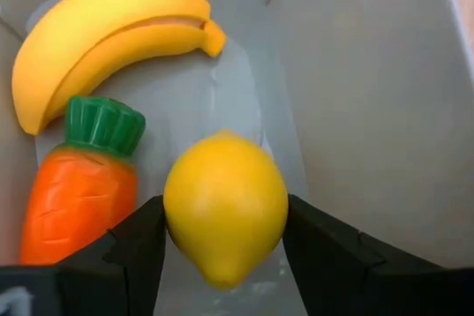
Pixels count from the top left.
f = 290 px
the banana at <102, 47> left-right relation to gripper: Left
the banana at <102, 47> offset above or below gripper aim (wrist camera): Up by 5.8 centimeters
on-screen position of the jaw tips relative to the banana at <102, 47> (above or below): Below
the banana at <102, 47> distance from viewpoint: 11.1 centimeters
